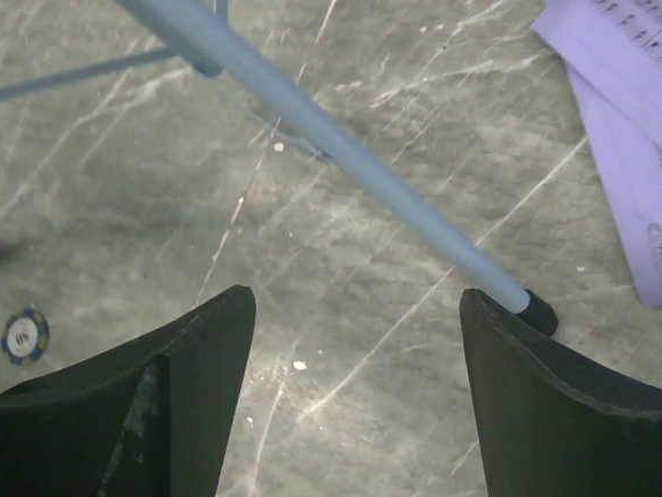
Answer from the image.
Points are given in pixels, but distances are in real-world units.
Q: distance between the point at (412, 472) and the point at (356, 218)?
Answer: Around 0.150m
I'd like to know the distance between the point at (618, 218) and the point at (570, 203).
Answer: Around 0.027m
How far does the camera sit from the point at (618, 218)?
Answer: Around 0.253m
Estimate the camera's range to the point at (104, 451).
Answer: Around 0.073m
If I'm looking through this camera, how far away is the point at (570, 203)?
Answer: Around 0.270m
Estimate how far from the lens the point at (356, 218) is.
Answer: Around 0.311m
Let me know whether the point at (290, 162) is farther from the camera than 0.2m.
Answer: Yes
